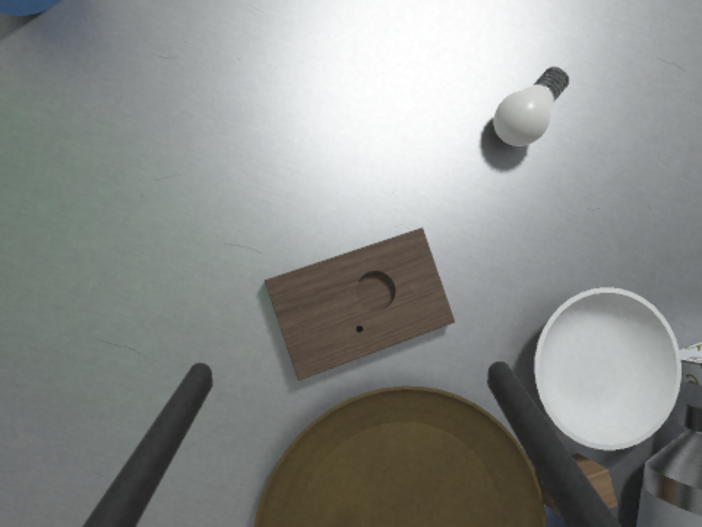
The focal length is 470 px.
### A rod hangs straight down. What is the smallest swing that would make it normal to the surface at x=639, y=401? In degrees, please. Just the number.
45

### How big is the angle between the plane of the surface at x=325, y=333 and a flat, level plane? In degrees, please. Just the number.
0

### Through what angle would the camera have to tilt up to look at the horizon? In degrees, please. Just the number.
81

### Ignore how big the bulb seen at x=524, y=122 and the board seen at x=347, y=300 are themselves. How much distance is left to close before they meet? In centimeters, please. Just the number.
7.4

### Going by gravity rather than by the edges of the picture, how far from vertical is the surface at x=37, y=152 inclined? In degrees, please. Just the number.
90

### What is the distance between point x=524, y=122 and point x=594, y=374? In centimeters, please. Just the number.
16.1

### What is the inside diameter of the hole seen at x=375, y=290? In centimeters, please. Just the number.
2.3

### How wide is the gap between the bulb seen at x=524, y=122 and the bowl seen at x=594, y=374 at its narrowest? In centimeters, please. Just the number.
9.4

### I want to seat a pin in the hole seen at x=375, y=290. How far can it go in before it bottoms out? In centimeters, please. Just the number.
0.6

